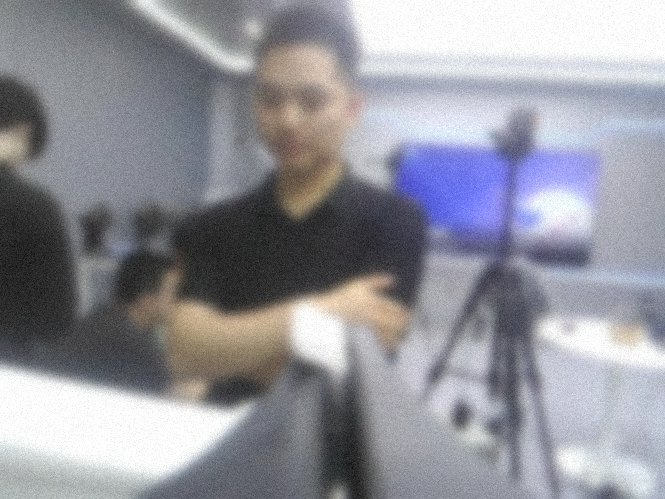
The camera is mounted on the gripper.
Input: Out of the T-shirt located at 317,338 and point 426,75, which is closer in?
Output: the T-shirt located at 317,338
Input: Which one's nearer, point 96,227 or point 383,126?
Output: point 96,227
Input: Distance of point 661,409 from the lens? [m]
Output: ~3.11 metres
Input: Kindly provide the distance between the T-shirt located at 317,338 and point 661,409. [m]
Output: ~3.76 metres
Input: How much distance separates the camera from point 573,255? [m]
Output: ~3.95 metres
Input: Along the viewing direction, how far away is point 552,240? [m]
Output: ~3.97 metres
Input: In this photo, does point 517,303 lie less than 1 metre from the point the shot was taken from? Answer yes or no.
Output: no
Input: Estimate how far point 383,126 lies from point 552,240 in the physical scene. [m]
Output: ~1.57 metres
